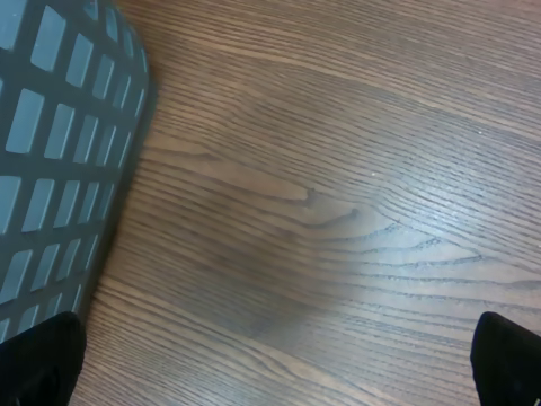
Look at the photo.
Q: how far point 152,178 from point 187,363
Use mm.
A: Roughly 149 mm
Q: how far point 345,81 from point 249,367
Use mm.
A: Roughly 231 mm
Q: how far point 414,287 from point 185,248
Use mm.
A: Roughly 177 mm
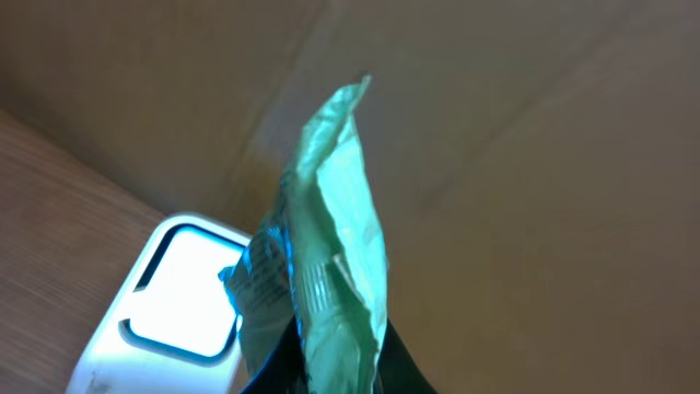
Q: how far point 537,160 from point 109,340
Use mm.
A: Roughly 305 mm
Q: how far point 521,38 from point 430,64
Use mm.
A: Roughly 55 mm
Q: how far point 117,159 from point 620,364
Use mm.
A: Roughly 535 mm
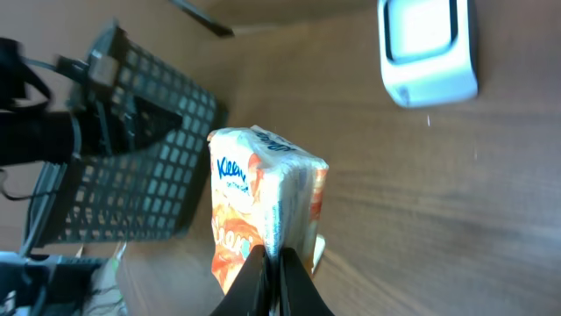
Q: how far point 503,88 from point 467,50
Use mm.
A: Roughly 67 mm
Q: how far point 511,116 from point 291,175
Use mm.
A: Roughly 302 mm
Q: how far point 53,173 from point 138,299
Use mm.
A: Roughly 427 mm
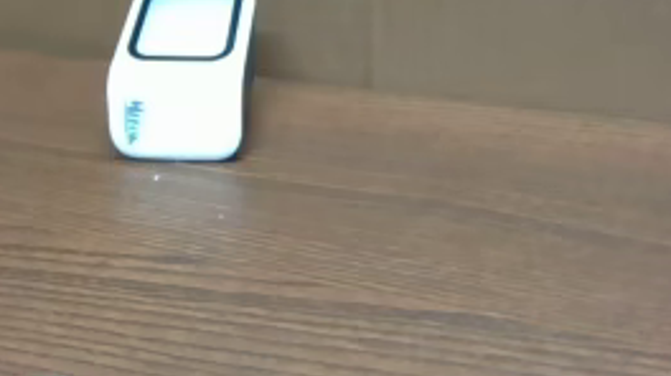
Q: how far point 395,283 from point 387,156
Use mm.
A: Roughly 141 mm
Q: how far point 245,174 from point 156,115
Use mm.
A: Roughly 69 mm
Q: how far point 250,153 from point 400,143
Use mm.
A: Roughly 103 mm
